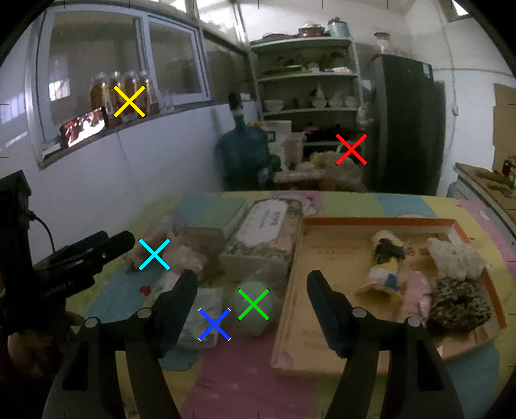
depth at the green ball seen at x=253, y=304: 0.18 meters
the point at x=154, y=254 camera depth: 0.32 meters
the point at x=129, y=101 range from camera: 0.43 meters
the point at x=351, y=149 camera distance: 1.72 meters
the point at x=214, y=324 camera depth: 0.19 meters
